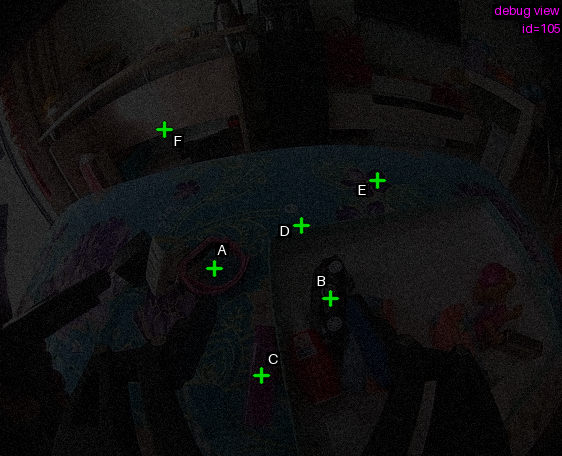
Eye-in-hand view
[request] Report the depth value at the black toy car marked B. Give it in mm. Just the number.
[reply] 140
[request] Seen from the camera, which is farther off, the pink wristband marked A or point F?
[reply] point F
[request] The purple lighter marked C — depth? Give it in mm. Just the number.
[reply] 131
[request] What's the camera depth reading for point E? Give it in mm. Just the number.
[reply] 255
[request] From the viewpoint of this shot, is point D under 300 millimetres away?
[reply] Yes
